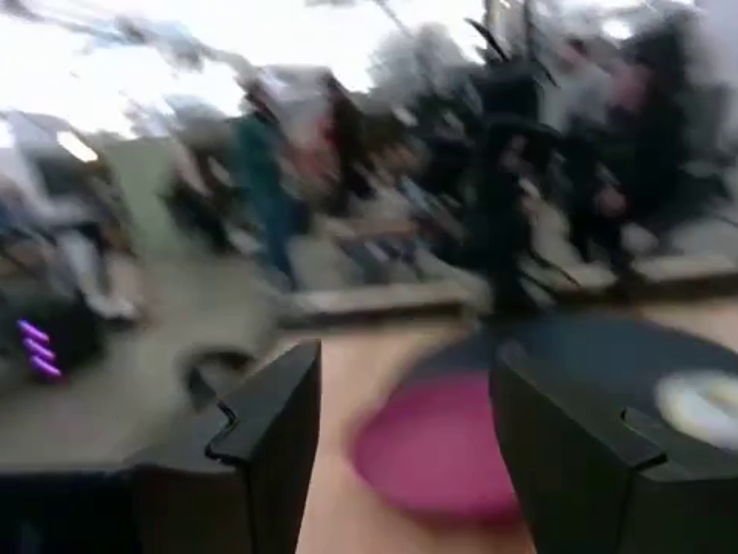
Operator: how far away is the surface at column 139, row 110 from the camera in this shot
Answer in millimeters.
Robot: Close to 4003 mm.
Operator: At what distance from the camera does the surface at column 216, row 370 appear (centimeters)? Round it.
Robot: 70 cm.
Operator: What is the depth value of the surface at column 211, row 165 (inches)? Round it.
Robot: 169 in from the camera.
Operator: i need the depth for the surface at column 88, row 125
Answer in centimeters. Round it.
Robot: Estimated at 389 cm.
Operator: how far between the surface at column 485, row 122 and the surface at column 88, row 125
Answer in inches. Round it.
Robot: I'd say 167 in.
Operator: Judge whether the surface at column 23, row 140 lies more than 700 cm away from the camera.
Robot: no
